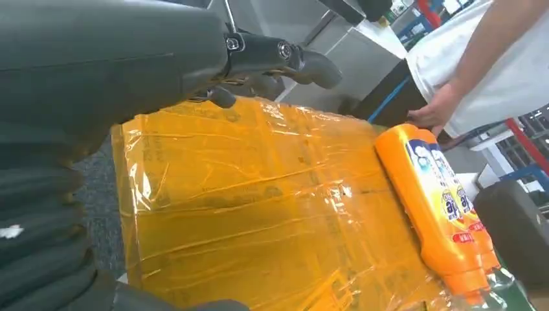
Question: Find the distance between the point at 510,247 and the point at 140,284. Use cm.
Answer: 86.7 cm

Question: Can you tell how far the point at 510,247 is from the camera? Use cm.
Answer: 69.8 cm

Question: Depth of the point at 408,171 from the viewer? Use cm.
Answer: 44.7 cm

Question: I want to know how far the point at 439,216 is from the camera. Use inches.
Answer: 16.1 in

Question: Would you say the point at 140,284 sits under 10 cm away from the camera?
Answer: no

